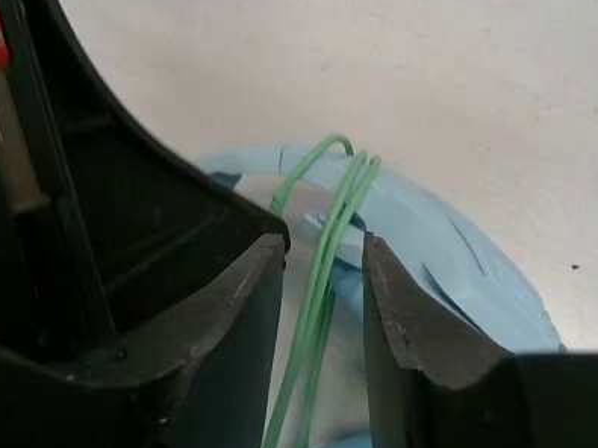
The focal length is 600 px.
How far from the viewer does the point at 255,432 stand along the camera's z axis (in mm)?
112

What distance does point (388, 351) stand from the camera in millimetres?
83

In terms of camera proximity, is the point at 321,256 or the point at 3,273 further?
the point at 321,256

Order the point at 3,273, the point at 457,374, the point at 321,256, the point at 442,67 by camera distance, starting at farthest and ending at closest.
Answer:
1. the point at 442,67
2. the point at 321,256
3. the point at 3,273
4. the point at 457,374

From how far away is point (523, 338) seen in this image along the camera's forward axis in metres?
0.203

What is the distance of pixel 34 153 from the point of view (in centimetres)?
12.2

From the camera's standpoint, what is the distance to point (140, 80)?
1.084 feet

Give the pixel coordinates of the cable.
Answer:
[315, 314]

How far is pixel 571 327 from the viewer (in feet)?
0.903

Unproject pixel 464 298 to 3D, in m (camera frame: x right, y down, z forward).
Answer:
(0.056, 0.025, 0.200)

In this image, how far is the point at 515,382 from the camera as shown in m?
0.038

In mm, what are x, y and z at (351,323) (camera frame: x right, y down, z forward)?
(26, 47, 287)

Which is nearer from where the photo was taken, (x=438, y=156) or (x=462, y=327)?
(x=462, y=327)

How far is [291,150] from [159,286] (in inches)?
3.13

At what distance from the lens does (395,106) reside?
31.1 cm

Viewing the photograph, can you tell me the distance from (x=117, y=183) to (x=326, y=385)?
0.162 metres

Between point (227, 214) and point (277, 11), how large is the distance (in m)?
0.187

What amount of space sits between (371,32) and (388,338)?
26.8 cm
